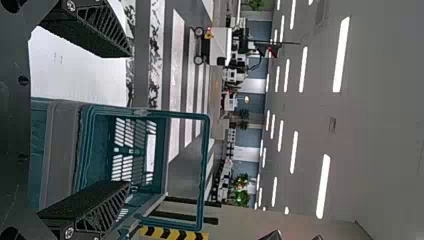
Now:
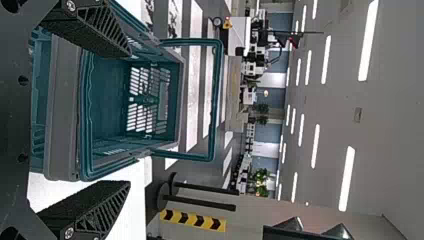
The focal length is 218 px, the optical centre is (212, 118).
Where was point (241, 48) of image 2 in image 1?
[222, 58]
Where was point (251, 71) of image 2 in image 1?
[232, 78]
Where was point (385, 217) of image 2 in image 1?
[358, 223]
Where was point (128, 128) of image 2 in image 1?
[113, 179]
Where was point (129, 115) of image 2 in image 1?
[114, 166]
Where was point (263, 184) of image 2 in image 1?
[244, 189]
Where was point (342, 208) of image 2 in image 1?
[319, 214]
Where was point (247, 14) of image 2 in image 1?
[228, 22]
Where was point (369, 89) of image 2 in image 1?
[343, 101]
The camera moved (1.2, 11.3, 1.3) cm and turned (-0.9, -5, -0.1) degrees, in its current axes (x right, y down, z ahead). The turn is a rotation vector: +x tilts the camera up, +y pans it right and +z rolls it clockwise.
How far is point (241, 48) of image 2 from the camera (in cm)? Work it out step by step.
Match in image 1: (222, 58)
Lens distortion: small
Without the rotation = (222, 58) rotated by (0.9, 5, 0.1) degrees = (241, 54)
Parallax in y = 54 − 48 = 6 px, too small to triangulate
Depth ≈ 421.3 cm
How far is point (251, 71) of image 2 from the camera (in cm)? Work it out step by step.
Match in image 1: (232, 78)
Lens distortion: small
Without the rotation = (232, 78) rotated by (0.9, 5, 0.1) degrees = (252, 74)
Parallax in y = 74 − 71 = 3 px, too small to triangulate
Depth ≈ 892.9 cm
